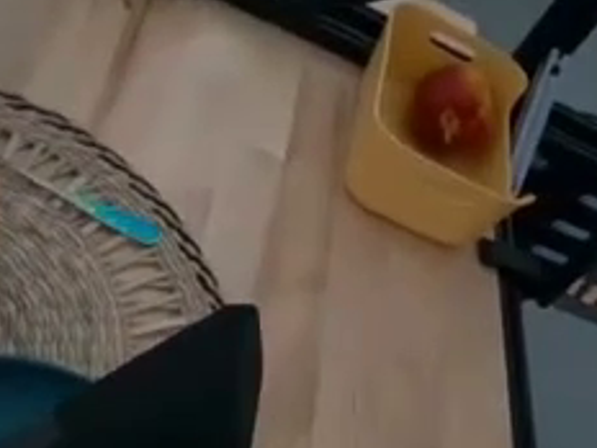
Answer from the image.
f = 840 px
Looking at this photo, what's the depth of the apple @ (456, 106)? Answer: It's roughly 70.8 cm from the lens.
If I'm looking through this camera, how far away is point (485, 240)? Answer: About 69.7 cm.
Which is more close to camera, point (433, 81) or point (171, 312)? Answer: Point (171, 312), by the look of it.
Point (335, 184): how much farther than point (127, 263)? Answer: It's 14.2 cm farther away.
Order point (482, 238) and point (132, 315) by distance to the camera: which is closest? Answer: Looks like point (132, 315).
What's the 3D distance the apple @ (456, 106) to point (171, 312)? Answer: The distance is about 32.4 cm.
